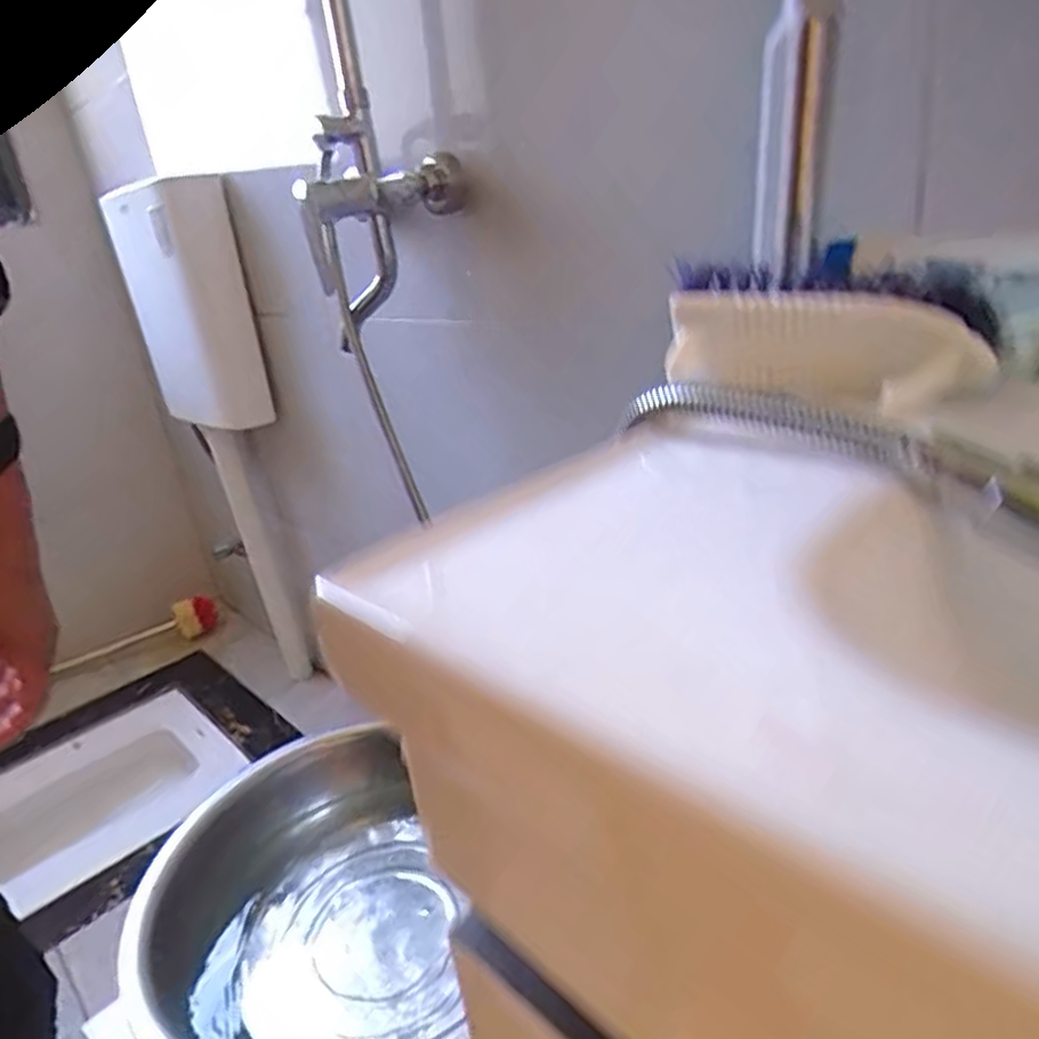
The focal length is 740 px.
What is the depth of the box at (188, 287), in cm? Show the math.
Endpoints: (157, 177), (217, 429)
Physical size ≈ 43.9 cm
Size in the image = √((217 − 157)² + (429 − 177)²) = 259 px
Distance from the camera = focal length × physical size ÷ size in the image = 740 × 43.9 ÷ 259 = 125.4 cm
